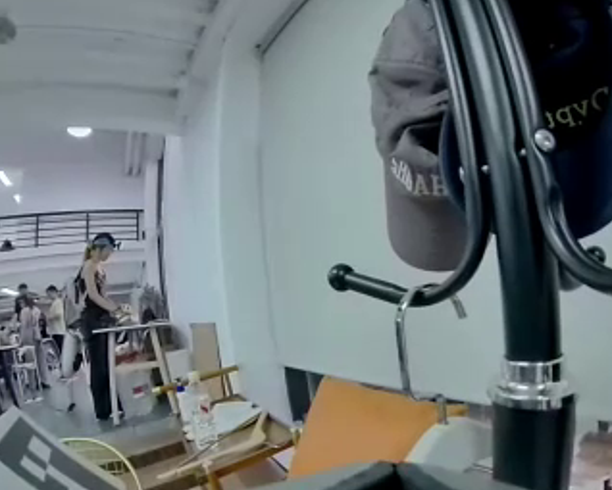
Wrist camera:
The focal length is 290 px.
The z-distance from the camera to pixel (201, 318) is 6.3 ft.
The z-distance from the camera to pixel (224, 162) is 5.2 ft.
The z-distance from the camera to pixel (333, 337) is 3.4 ft.
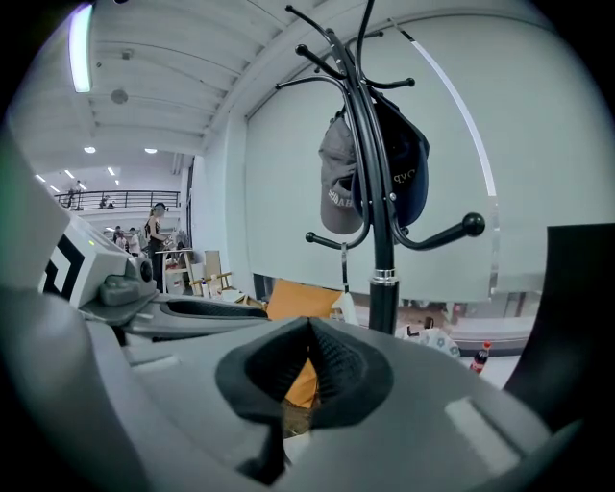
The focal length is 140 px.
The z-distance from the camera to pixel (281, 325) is 0.3 ft.
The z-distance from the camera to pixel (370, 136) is 0.7 ft.
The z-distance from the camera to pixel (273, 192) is 3.6 ft.
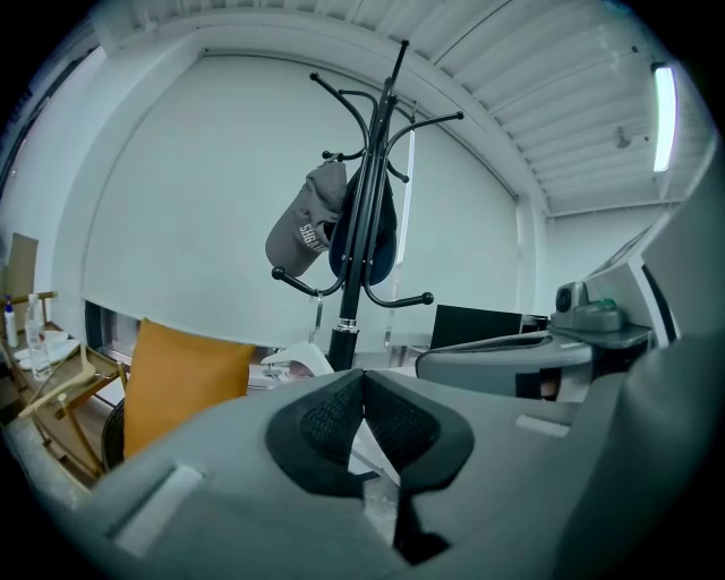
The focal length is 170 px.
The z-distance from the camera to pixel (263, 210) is 2.1 ft.
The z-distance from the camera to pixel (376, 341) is 2.8 ft.
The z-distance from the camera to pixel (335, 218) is 1.1 ft.
